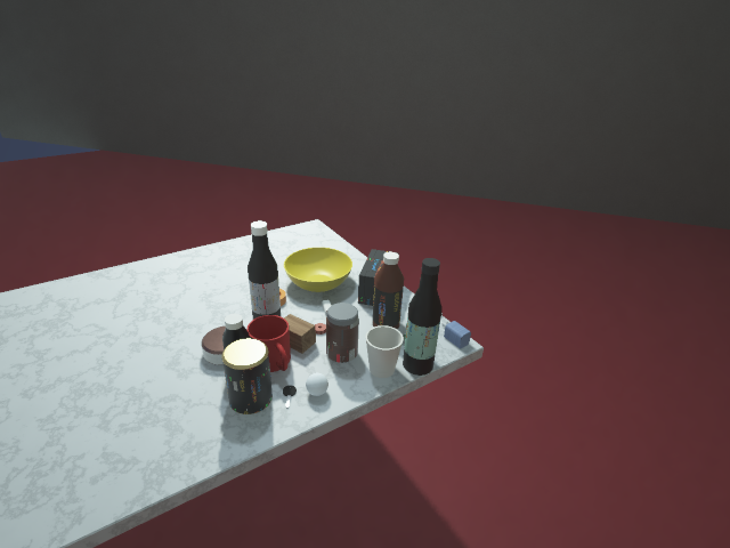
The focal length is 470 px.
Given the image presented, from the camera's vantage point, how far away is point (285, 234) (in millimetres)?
1365

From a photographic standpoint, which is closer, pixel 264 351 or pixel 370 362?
pixel 264 351

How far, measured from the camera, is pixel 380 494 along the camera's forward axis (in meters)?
1.572

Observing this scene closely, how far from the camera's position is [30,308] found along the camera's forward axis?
1.018m

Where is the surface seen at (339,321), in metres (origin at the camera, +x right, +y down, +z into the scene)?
(-0.047, 0.086, 0.853)

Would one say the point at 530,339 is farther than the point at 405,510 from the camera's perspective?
Yes

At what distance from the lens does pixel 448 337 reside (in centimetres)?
97.0

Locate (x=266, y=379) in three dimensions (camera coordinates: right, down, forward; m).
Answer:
(-0.164, 0.175, 0.775)

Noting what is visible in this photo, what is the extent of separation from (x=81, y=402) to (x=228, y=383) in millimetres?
269

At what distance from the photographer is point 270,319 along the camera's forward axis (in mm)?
906

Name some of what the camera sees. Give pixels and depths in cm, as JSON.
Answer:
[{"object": "bottle", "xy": [262, 274], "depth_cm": 91.5}, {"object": "bowl", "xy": [317, 268], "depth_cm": 118.6}, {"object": "can", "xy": [248, 376], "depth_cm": 74.3}, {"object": "mug", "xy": [276, 346], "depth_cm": 84.3}]

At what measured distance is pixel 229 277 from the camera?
1.154 meters

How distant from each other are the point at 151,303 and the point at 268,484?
856 millimetres

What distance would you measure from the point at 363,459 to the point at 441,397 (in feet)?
1.480

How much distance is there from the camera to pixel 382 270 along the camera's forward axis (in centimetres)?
93.7

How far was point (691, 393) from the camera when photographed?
2036 mm

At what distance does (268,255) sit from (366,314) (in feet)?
0.872

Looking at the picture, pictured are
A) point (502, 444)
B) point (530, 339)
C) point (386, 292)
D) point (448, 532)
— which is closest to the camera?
point (386, 292)
